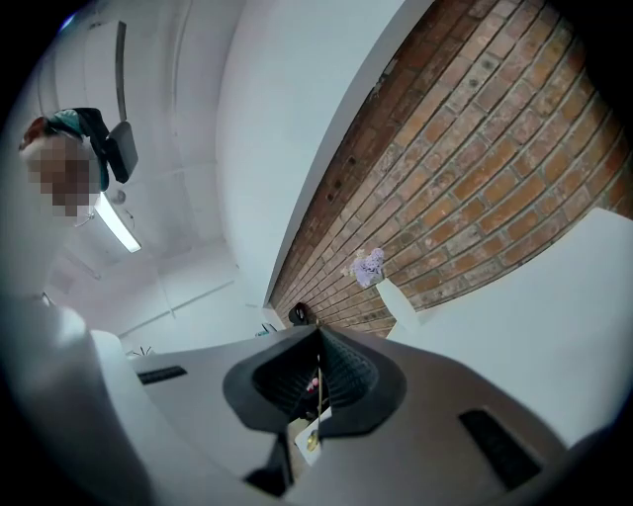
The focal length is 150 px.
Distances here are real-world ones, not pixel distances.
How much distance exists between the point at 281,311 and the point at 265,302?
340mm

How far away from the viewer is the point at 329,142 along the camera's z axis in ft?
1.509

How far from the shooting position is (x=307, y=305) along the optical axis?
4.415ft

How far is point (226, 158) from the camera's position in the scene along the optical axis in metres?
1.245

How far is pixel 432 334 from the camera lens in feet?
1.170

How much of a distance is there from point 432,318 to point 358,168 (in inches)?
24.42

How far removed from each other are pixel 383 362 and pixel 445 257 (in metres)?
0.521

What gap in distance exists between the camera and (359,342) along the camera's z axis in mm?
82

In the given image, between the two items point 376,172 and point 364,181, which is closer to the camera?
point 376,172

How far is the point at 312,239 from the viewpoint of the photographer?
91.9 cm

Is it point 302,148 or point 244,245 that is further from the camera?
point 244,245

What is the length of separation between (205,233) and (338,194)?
9.699 ft

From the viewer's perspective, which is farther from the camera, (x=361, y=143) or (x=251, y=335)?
(x=251, y=335)

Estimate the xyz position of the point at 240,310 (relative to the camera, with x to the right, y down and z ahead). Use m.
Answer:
(-1.356, 1.024, 2.361)

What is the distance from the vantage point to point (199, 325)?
196.2 centimetres

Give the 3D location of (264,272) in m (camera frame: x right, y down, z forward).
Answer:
(-0.541, 0.199, 1.457)

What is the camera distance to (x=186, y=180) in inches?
59.76
